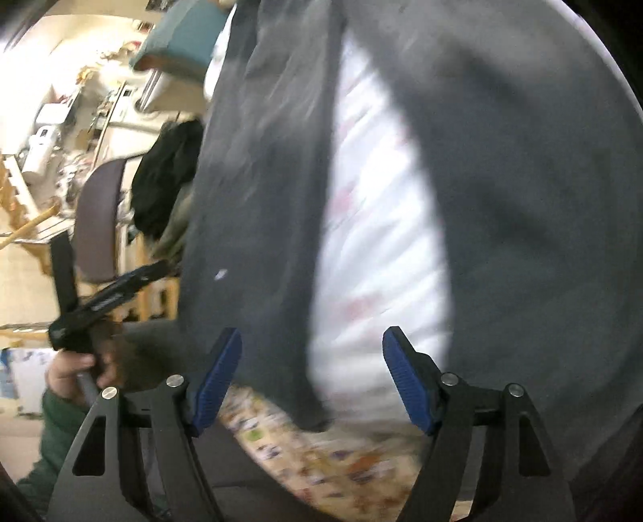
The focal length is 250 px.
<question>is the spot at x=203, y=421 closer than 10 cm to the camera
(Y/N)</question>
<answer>Y</answer>
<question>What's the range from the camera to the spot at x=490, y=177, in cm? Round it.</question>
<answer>That's 12 cm.</answer>
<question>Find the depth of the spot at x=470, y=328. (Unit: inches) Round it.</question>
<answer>5 in, roughly.</answer>
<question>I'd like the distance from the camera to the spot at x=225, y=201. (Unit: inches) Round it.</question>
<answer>I'd say 11 in.</answer>
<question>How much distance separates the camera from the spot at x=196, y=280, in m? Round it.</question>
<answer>Somewhere near 0.32 m.</answer>
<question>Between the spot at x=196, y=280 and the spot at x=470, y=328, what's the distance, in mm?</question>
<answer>It's about 318 mm.</answer>
